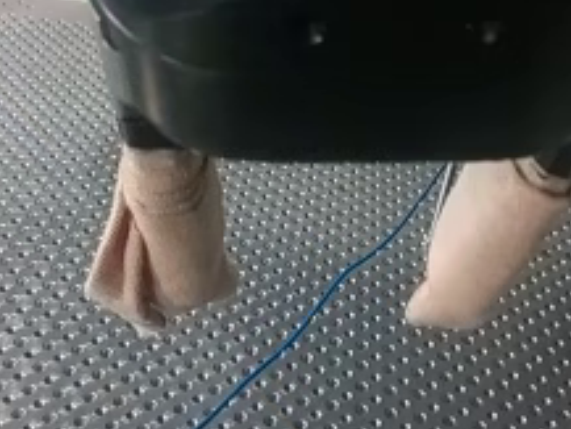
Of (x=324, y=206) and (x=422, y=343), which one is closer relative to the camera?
(x=422, y=343)

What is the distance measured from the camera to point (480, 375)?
0.576 meters

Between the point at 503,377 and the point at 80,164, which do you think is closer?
the point at 503,377

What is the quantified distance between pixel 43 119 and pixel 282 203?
263mm

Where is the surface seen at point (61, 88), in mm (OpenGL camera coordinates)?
(-235, 133, -845)

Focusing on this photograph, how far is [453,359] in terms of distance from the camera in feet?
1.924

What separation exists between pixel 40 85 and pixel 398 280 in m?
0.444

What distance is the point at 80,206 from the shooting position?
27.19 inches

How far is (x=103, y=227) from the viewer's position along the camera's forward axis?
66.9cm

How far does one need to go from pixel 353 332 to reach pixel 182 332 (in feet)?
0.418

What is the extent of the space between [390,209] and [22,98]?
0.394 meters

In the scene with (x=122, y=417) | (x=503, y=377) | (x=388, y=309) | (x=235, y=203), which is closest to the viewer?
(x=122, y=417)

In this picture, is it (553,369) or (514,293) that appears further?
(514,293)

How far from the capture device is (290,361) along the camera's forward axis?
0.570m

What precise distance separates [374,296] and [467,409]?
0.122m

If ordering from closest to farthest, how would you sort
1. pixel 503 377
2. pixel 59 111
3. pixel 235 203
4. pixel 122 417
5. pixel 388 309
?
pixel 122 417 < pixel 503 377 < pixel 388 309 < pixel 235 203 < pixel 59 111

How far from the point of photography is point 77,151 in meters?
0.756

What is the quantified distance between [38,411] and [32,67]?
1.563 feet

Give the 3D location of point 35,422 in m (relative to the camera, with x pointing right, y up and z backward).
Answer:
(-0.160, -0.133, -0.509)

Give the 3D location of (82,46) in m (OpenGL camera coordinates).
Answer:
(-0.232, 0.193, -0.924)

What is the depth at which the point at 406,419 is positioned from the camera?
1.760ft

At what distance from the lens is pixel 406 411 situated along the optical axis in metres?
0.542

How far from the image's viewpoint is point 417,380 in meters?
0.567
